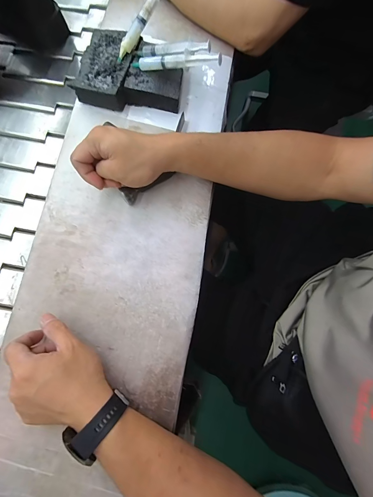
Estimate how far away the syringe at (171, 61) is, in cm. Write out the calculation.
Edges: (131, 64), (221, 58)
Real size ≈ 13.5 cm
Size in pixels = √((221 − 131)² + (64 − 58)²) = 90 px
Focal length ≈ 260 px
Depth = focal length × real size / size in pixels = 260 × 13.5 / 90 = 39.0 cm
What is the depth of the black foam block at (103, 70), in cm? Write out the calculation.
Edges: (101, 29), (101, 108)
Real size ≈ 13.0 cm
Size in pixels = 108 − 29 = 79 px
Depth = focal length × real size / size in pixels = 260 × 13.0 / 79 = 42.8 cm
